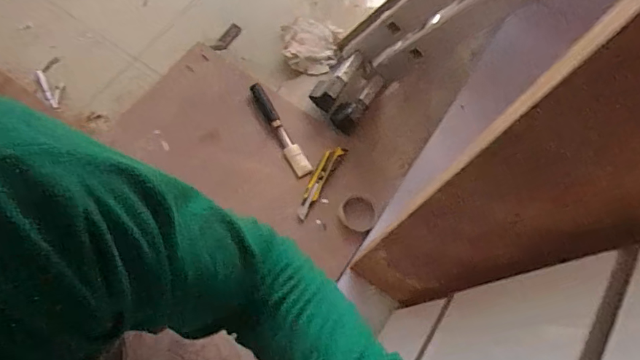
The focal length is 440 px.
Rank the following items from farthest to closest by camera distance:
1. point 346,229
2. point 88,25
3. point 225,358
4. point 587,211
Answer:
1. point 88,25
2. point 346,229
3. point 225,358
4. point 587,211

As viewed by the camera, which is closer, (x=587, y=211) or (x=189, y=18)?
(x=587, y=211)

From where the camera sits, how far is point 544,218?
371 millimetres

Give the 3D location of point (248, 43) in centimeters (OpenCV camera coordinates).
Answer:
(-19.2, -36.5, 118.4)

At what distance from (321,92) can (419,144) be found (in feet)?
0.86

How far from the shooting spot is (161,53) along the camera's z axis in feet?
3.85

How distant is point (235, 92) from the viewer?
1060 mm

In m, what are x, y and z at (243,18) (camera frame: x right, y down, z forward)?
(-0.210, -0.442, 1.214)

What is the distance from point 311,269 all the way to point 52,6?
3.827ft

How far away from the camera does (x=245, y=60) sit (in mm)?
1149

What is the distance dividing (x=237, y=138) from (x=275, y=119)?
3.86 inches

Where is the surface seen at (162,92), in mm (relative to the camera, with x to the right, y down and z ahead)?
(-370, -205, 1045)

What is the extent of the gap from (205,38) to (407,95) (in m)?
0.55

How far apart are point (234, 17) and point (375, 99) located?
1.542 feet

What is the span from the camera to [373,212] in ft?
3.23

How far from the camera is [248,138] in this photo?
1.03 m

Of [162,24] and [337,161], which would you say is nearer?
[337,161]

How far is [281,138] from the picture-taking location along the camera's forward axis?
3.390 ft

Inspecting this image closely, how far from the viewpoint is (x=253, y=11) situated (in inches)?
48.54

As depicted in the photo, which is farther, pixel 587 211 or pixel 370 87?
pixel 370 87

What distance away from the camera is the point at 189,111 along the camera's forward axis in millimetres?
1030

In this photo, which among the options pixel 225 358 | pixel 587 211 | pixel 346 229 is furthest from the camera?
pixel 346 229

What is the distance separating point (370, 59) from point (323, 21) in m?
0.29
